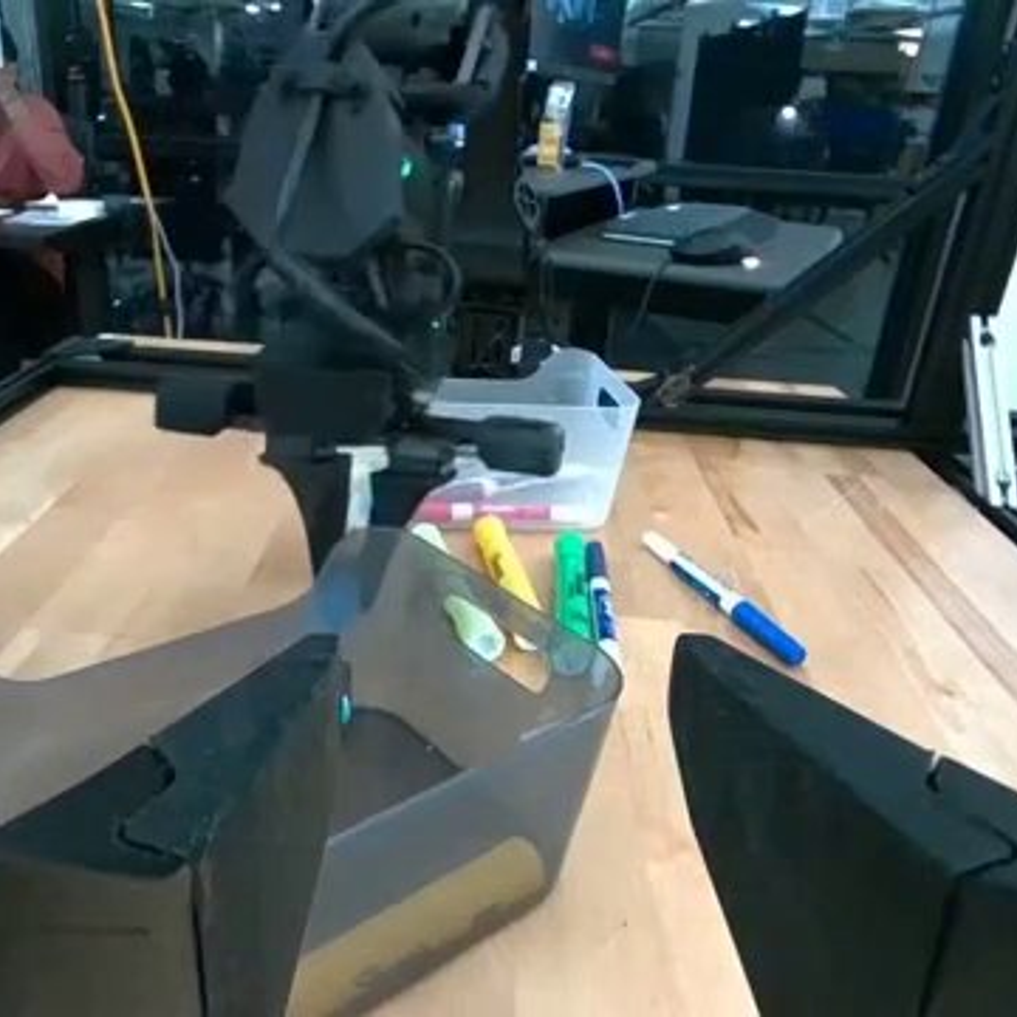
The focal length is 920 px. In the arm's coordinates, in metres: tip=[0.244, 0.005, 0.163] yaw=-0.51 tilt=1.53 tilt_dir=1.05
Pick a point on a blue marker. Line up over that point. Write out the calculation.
Blue marker: pixel (724, 597)
Spot straight below the gripper: below the picture
Offset right in the picture ≈ 0.167 m
Offset up in the picture ≈ 0.333 m
Picture right, in the arm's axes = (cos(yaw), sin(yaw)) = (cos(-0.51), sin(-0.51)) = (0.873, -0.488)
Picture up, in the arm's axes = (-sin(yaw), cos(yaw)) = (0.488, 0.873)
Move = offset right · picture right + offset up · picture up = 0.167 · (0.873, -0.488) + 0.333 · (0.488, 0.873) = (0.308, 0.209) m
Target = tip + move = (0.244, 0.005) + (0.308, 0.209) = (0.552, 0.214) m
Length of the move = √(0.308² + 0.209²) = 0.372 m
Lined up already (within 0.02 m)? 0.372 ≥ 0.02, so no
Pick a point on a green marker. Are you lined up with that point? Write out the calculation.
Green marker: pixel (574, 577)
Spot straight below the gripper: below the picture
Offset right in the picture ≈ 0.090 m
Offset up in the picture ≈ 0.346 m
Picture right, in the arm's axes = (cos(yaw), sin(yaw)) = (cos(-0.51), sin(-0.51)) = (0.873, -0.488)
Picture up, in the arm's axes = (-sin(yaw), cos(yaw)) = (0.488, 0.873)
Move = offset right · picture right + offset up · picture up = 0.090 · (0.873, -0.488) + 0.346 · (0.488, 0.873) = (0.247, 0.258) m
Target = tip + move = (0.244, 0.005) + (0.247, 0.258) = (0.491, 0.263) m
Length of the move = √(0.247² + 0.258²) = 0.357 m
Lined up (within 0.02 m)? 0.357 ≥ 0.02, so no
